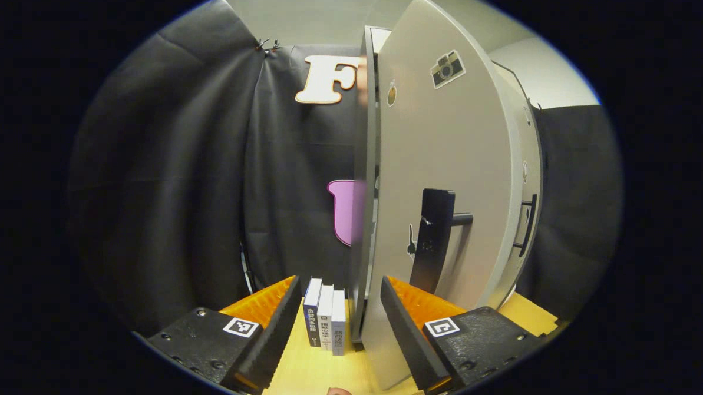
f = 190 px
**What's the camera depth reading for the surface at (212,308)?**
35.6 centimetres

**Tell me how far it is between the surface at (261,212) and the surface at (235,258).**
22.0 centimetres

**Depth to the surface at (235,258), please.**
52.7 centimetres

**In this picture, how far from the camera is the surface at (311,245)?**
72.0 centimetres

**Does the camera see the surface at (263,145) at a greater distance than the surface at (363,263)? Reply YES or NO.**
YES

